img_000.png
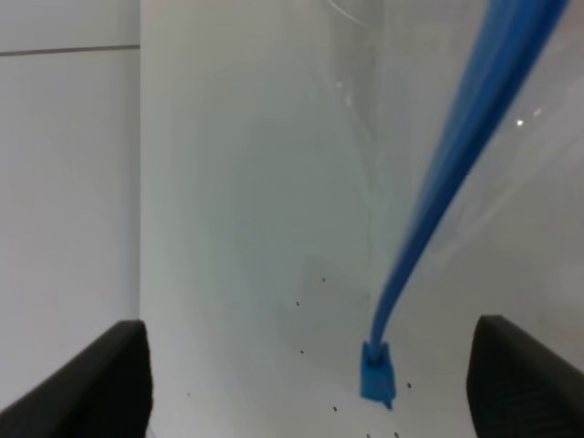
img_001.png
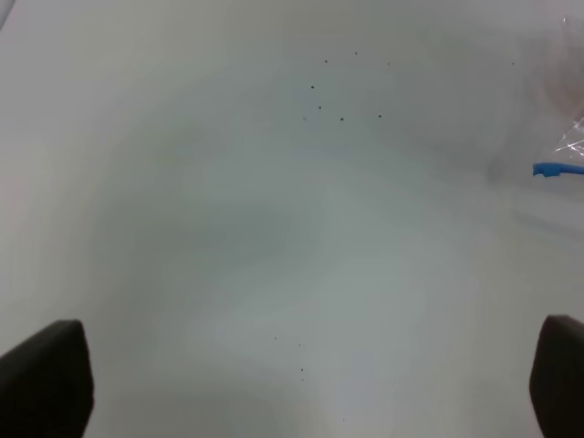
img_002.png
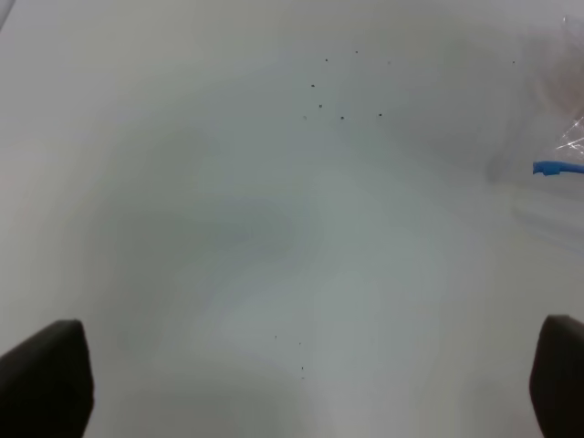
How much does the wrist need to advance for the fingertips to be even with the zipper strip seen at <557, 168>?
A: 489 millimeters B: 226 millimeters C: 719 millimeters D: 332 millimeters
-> D
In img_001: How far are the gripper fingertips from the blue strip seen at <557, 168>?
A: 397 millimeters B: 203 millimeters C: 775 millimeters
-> A
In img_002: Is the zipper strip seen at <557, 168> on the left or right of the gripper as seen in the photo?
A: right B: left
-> A
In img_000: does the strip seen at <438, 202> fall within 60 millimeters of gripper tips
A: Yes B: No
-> B
